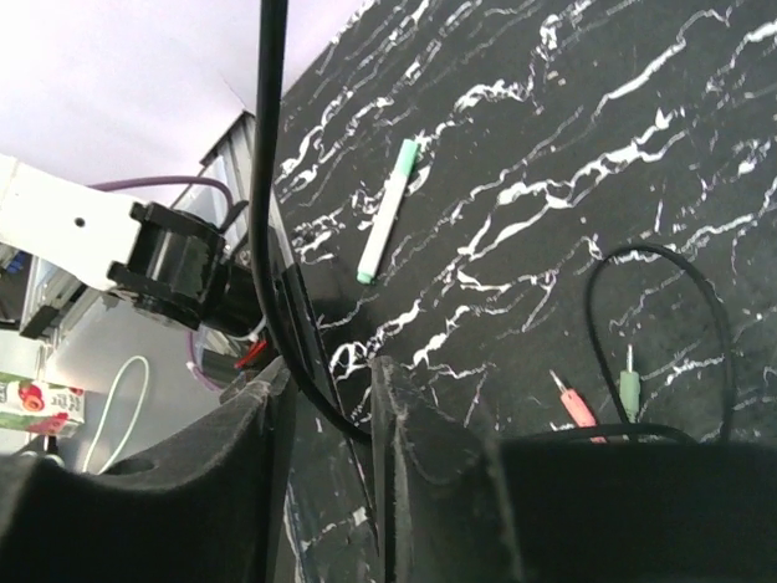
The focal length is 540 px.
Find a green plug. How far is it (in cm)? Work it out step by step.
Position in the image: (630, 379)
Endpoints: (629, 344), (629, 420)
Span in pixels = 420 - 344 = 76 px
Real span ≈ 3.9 cm
Depth = focal length × real span / span in pixels = 540 × 3.9 / 76 = 27.7 cm
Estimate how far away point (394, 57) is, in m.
0.512
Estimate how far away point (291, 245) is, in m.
0.519
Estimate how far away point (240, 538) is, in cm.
9.4
